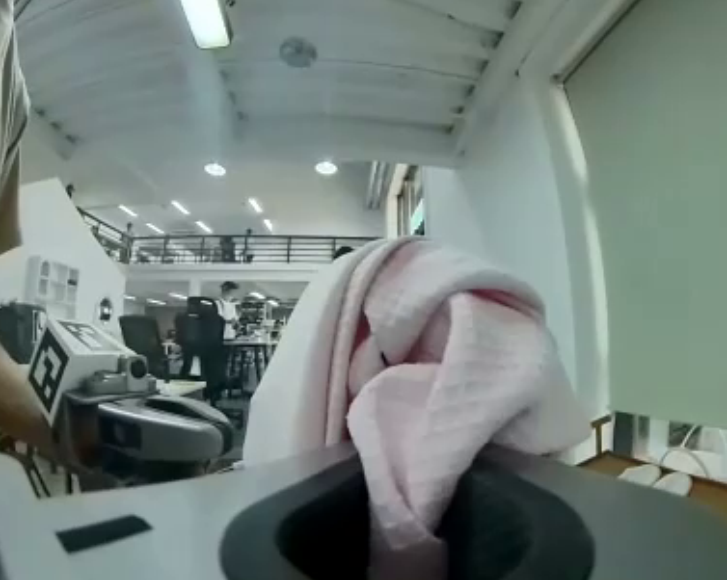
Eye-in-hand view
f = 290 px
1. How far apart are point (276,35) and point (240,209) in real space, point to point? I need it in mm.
4161mm
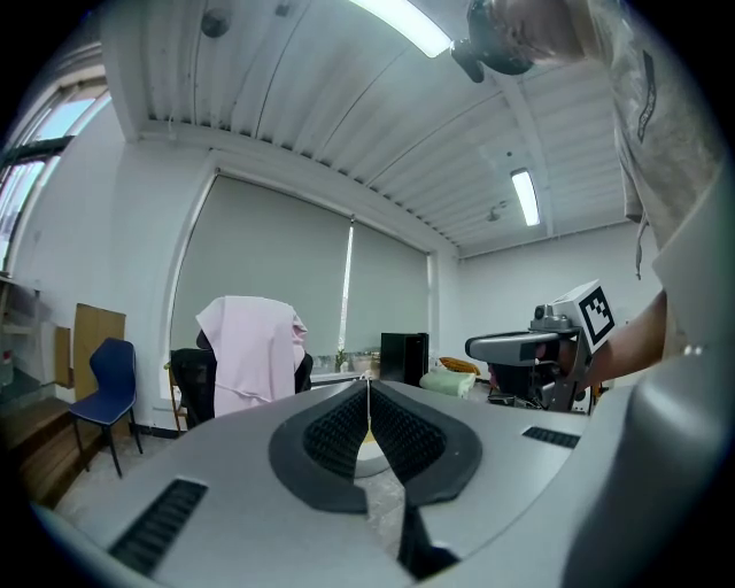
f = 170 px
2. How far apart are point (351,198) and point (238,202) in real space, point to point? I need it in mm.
1331mm
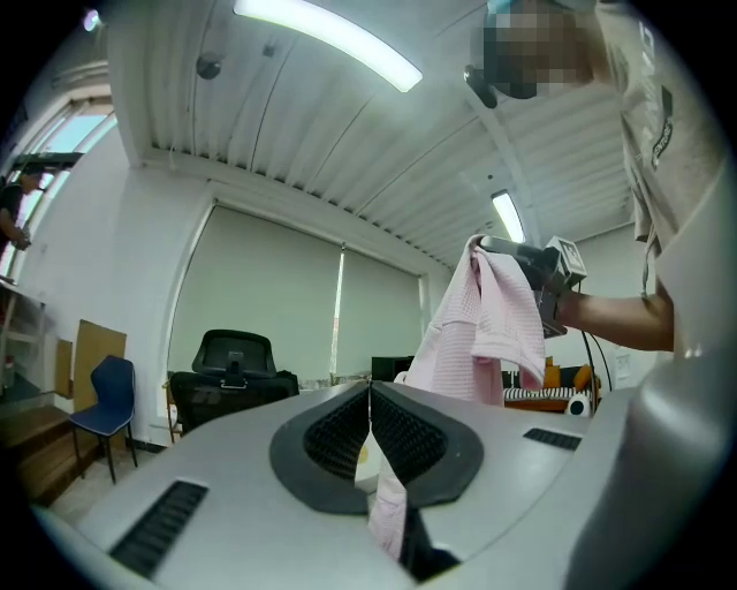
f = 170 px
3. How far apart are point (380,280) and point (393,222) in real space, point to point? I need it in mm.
921mm
